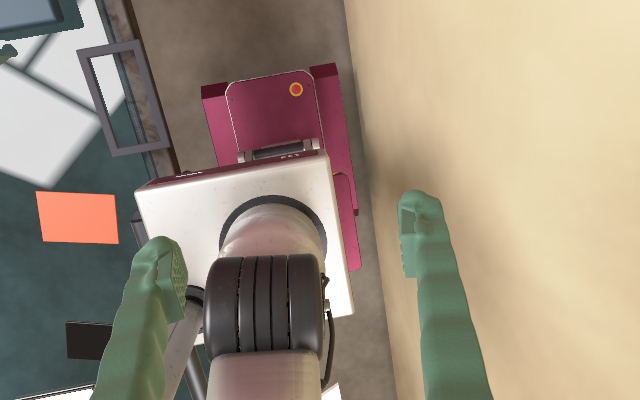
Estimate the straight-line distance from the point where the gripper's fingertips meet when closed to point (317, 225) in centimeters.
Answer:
41.0

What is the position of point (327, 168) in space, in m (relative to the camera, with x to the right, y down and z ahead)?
(0.011, -0.047, 0.560)

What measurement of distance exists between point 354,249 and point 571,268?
34.7cm

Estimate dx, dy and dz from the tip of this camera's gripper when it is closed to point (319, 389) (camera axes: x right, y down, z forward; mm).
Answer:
(12, 158, 175)

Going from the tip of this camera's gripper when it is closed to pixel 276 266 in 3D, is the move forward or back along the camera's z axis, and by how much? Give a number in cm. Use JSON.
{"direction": "forward", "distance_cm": 22.1}

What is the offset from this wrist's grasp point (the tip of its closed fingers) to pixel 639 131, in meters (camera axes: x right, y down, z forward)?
(0.279, -0.074, 0.141)

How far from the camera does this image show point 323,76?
1.413 m

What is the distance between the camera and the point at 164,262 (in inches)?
5.74

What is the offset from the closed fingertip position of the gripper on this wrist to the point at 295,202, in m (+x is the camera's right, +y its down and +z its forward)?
(-0.024, -0.013, 0.397)

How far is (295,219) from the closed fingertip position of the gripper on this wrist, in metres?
0.347

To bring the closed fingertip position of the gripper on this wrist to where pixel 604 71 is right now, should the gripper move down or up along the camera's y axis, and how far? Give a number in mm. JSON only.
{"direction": "up", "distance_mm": 132}

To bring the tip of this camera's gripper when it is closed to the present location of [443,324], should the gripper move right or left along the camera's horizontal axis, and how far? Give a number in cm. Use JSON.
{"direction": "right", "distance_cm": 4.1}

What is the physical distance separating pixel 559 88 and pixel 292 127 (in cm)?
106.3

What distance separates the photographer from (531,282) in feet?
1.708

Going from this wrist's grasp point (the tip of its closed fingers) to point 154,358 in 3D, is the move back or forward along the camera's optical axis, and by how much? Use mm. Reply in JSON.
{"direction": "back", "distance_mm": 74}

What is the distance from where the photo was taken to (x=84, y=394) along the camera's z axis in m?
1.071

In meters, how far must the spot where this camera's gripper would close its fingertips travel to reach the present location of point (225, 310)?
0.224

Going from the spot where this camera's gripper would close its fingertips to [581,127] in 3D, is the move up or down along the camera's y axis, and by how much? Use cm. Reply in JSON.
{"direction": "up", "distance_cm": 8.9}

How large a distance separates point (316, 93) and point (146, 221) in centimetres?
99.9

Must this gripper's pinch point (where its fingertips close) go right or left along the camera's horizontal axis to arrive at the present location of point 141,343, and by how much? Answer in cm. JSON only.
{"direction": "left", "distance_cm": 3.4}
